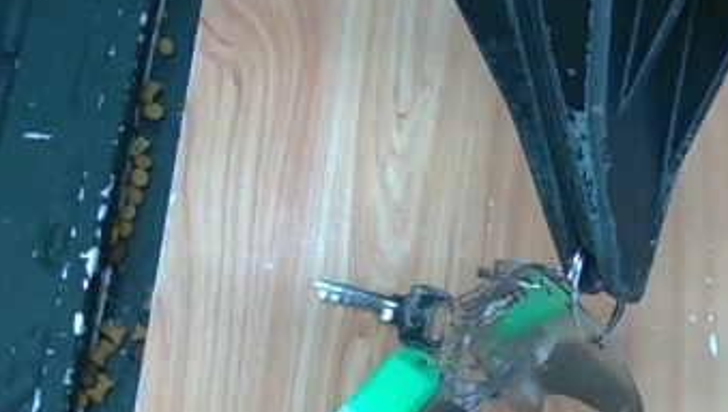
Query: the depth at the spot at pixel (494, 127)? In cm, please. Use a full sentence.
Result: The photo places the spot at pixel (494, 127) at a depth of 37.3 cm.
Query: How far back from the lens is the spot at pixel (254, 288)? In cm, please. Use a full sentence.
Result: The camera is separated from the spot at pixel (254, 288) by 34.9 cm.
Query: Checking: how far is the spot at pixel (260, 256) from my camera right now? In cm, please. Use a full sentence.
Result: The z-distance from the camera to the spot at pixel (260, 256) is 35.3 cm.
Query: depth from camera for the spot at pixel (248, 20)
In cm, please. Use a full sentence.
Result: The distance from the camera to the spot at pixel (248, 20) is 38.6 cm.
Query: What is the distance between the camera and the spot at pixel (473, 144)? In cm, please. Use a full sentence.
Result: In camera coordinates, the spot at pixel (473, 144) has a depth of 37.1 cm.
